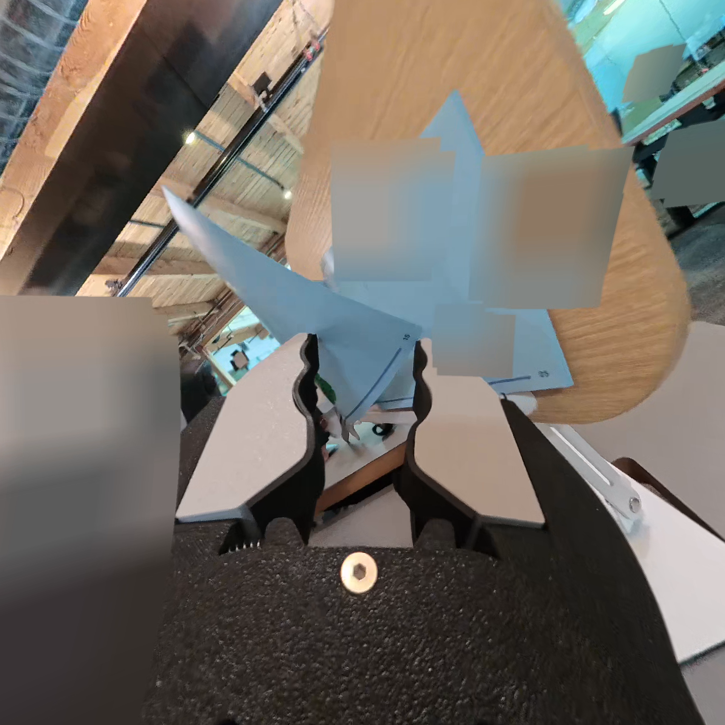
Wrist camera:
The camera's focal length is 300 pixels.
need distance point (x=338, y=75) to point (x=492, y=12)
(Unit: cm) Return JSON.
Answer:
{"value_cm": 10.4}
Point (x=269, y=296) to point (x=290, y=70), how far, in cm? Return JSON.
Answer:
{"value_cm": 371.4}
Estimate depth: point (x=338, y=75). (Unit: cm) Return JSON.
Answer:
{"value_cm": 17.1}
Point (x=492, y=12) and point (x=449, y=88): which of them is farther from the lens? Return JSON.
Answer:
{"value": "point (x=449, y=88)"}
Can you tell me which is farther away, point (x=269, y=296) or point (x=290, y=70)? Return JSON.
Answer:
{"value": "point (x=290, y=70)"}
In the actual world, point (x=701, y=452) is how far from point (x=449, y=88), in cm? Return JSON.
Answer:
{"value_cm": 30.4}
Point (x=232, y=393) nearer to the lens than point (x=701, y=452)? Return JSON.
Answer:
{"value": true}
